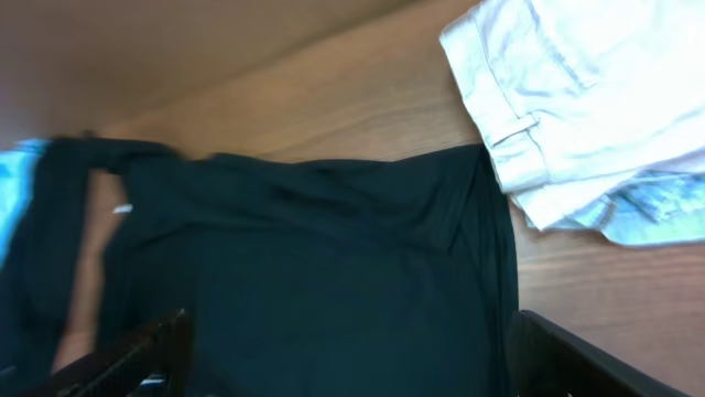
How far off are the gripper fingertips from the cloth at pixel <334, 263>?
Roughly 35.9 centimetres.
